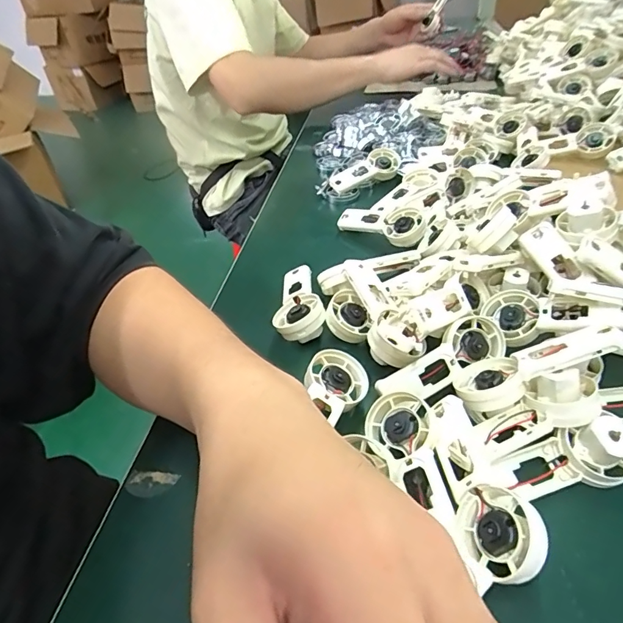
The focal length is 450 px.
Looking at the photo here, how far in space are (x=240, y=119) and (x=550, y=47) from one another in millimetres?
592

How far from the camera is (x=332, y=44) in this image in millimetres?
1137

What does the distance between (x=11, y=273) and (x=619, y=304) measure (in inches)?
14.02

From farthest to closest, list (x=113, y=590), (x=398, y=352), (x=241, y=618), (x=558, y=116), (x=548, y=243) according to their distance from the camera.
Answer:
(x=558, y=116)
(x=548, y=243)
(x=398, y=352)
(x=113, y=590)
(x=241, y=618)

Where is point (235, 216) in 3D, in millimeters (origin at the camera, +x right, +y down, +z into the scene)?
(-174, -219, 1021)

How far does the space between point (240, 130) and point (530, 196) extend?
0.745 meters

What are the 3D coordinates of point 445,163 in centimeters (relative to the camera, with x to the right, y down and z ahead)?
(16.2, -17.9, 53.3)

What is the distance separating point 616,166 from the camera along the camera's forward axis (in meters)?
0.488

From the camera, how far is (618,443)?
0.226 metres

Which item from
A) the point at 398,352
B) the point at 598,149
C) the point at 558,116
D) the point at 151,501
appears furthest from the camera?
the point at 558,116

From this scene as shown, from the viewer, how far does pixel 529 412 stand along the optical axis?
0.825ft

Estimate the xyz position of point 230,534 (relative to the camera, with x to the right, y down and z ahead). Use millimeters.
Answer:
(-22, 62, 124)

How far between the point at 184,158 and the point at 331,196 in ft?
2.042

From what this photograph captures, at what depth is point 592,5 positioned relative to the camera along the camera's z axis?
69.8cm

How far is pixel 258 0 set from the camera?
940 mm

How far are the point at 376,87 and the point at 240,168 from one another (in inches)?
13.39

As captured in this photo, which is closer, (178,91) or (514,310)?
(514,310)

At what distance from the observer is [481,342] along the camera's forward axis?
0.297 meters

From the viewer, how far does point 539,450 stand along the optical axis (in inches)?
9.82

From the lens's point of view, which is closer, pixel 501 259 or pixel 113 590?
pixel 113 590

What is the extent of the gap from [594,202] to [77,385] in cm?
39.0

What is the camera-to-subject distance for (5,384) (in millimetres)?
284

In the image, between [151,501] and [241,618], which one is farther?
[151,501]
